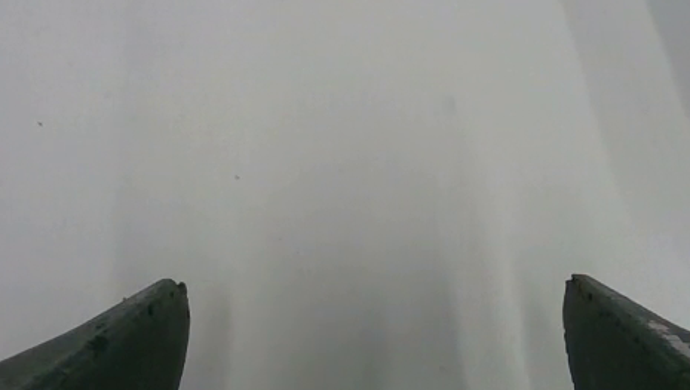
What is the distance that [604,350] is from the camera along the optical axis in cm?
11.7

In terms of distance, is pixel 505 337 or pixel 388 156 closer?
pixel 505 337

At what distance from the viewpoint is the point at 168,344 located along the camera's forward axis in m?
0.135

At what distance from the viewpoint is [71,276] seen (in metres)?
0.195

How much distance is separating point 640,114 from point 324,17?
121 millimetres

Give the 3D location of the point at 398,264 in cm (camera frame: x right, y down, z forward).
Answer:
(1.7, 2.2, 20.0)

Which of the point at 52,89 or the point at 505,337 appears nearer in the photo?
the point at 505,337

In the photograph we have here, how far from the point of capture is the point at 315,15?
24.0cm

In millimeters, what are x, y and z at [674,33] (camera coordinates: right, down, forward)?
(129, -63, 244)

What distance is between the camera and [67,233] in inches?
7.89

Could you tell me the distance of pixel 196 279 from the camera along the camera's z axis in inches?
7.70

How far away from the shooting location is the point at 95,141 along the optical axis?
0.214m

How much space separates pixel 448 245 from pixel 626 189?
67 mm

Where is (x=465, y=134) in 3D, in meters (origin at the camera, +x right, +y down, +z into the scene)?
(0.042, -0.021, 0.221)

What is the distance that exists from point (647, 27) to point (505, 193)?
0.320 feet

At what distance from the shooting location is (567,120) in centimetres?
22.5

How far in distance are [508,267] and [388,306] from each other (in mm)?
41

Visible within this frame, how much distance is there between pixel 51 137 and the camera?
214 mm

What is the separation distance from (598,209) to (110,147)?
16.2 centimetres

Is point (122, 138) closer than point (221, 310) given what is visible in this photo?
No

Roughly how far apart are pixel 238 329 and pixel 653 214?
0.463 feet
